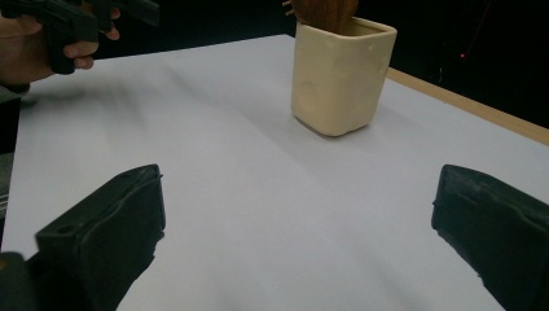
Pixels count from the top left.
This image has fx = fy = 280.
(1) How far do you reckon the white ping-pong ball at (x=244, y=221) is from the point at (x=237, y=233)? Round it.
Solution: This photo doesn't show any white ping-pong ball.
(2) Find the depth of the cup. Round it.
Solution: I'd estimate 27 centimetres.
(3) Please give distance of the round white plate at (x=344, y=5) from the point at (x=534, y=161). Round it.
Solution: This image doesn't seem to have a round white plate in it.
